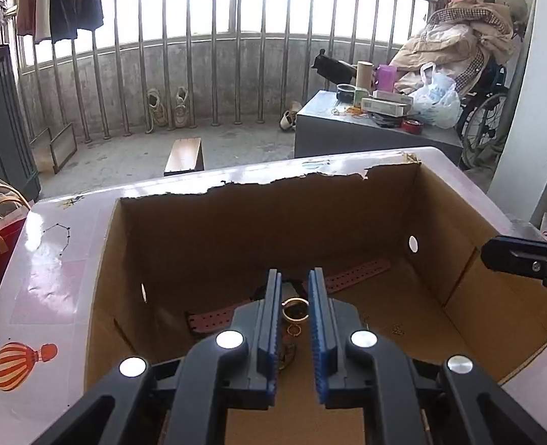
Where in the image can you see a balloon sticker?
(21, 363)

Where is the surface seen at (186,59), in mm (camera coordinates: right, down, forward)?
(-523, -951, 1612)

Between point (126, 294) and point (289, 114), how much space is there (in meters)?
1.791

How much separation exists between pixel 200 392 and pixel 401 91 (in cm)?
140.9

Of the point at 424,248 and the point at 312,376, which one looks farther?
the point at 424,248

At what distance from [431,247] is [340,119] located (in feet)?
2.279

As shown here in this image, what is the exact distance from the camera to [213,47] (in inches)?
62.97

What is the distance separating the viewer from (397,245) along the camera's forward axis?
1.136 ft

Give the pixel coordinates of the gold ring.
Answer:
(294,311)

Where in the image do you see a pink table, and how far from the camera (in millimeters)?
(47, 270), 309 millimeters

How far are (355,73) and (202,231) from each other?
1280 millimetres

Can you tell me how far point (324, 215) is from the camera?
296 millimetres

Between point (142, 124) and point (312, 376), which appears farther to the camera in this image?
point (142, 124)

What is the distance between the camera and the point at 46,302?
0.273 meters

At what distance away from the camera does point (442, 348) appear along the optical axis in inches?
9.59

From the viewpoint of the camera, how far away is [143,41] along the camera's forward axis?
1.472 m

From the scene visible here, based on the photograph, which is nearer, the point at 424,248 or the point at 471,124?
the point at 424,248

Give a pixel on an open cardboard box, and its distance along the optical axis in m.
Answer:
(457, 213), 0.245 m

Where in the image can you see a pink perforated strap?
[355, 272]

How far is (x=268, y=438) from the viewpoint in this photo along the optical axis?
0.626ft

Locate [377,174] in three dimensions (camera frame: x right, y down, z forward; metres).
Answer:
(0.099, -0.046, 0.284)

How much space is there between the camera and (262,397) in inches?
2.66
